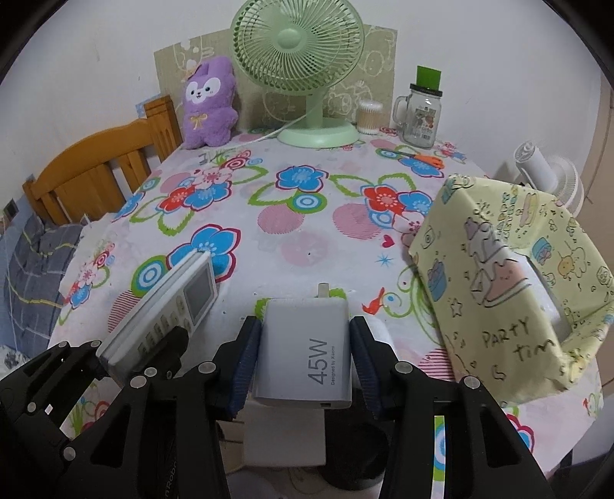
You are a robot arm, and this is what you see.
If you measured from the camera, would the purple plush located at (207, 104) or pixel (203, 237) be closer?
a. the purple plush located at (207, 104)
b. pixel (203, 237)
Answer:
b
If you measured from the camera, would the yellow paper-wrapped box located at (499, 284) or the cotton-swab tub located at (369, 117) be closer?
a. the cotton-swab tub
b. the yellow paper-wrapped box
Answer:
b
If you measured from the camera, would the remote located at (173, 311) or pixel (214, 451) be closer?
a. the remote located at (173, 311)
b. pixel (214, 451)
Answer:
b
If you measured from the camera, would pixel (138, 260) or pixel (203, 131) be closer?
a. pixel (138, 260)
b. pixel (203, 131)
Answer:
a
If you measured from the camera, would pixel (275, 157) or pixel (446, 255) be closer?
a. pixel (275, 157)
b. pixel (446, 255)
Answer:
b
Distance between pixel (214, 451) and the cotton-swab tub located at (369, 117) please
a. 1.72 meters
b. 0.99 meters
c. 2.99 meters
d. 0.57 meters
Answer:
d
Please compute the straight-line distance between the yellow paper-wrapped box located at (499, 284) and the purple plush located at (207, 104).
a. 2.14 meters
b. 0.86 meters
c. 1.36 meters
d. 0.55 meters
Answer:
d
